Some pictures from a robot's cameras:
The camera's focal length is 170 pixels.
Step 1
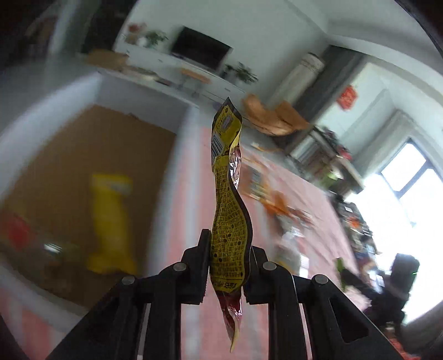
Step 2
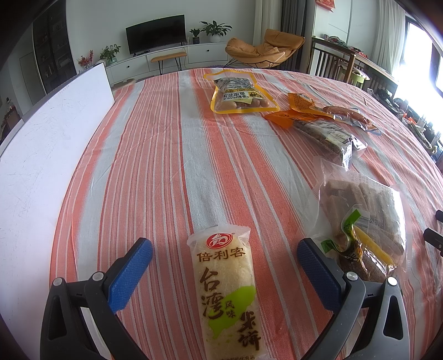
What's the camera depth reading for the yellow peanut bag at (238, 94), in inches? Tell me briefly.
It's about 7.9 inches away.
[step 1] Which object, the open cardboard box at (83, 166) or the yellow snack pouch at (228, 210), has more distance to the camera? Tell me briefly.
The open cardboard box sits farther back.
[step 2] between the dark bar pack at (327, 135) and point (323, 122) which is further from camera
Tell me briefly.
Point (323, 122) is the farther one.
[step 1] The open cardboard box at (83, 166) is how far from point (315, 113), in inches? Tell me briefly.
roughly 106.0 inches
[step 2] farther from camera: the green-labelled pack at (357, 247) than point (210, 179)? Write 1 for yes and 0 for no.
0
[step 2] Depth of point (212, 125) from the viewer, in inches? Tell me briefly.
Close to 7.4 inches.
